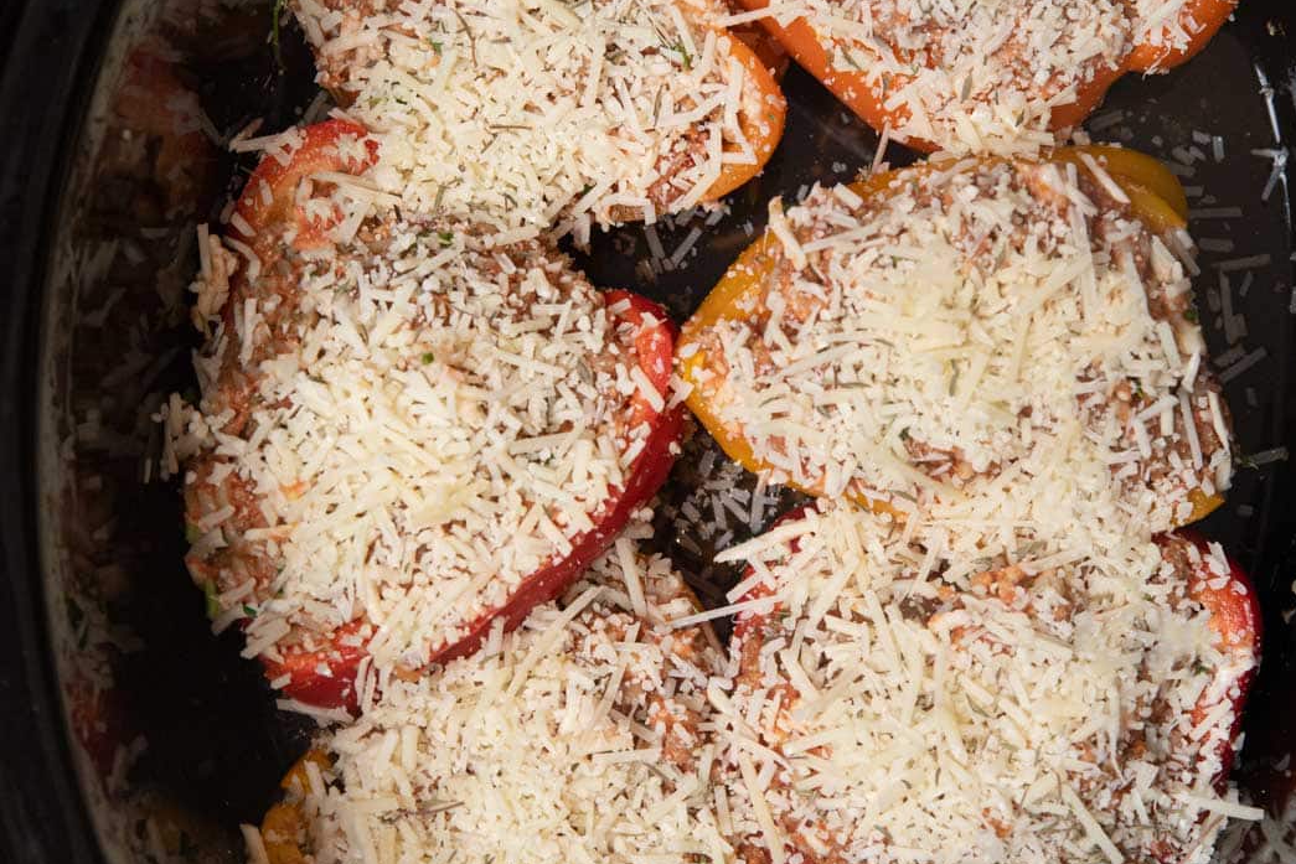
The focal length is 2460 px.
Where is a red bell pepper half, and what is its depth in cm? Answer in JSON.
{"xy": [641, 414], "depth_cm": 41.7}
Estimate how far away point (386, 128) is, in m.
0.418
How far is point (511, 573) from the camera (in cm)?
40.8
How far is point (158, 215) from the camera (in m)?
0.417
